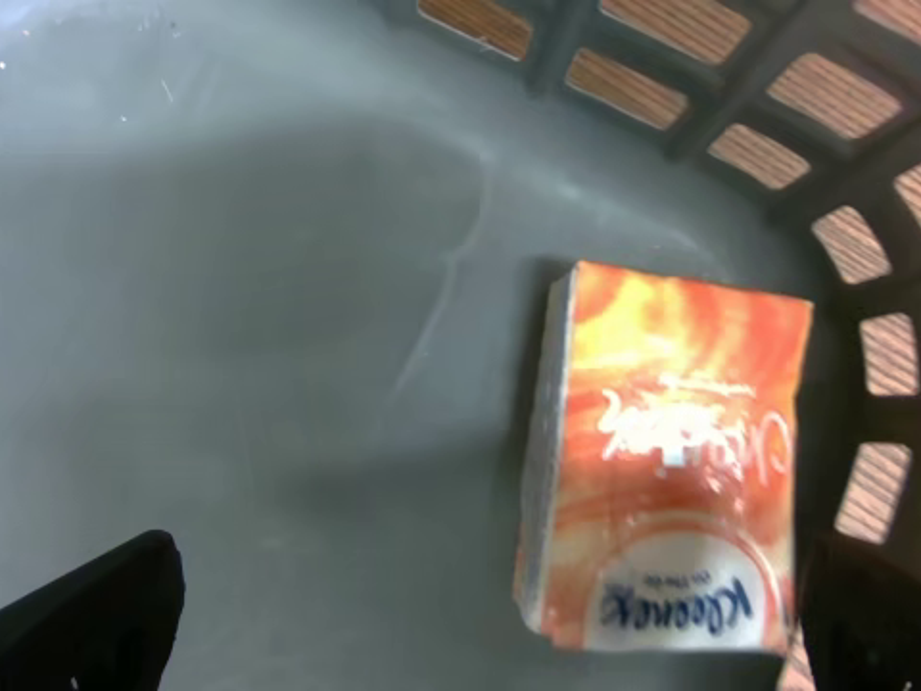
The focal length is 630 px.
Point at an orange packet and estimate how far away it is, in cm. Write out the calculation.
Position in the image: (657, 548)
Edges: (650, 647), (673, 279)
Size in the image = sqrt((673 - 650)**2 + (647 - 279)**2) = 369 px
Real size ~ 7.3 cm
Depth = focal length * real size / size in the image = 630 * 7.3 / 369 = 12.5 cm
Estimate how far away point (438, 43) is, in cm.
13.9
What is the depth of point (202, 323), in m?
0.14
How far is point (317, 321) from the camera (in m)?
0.15
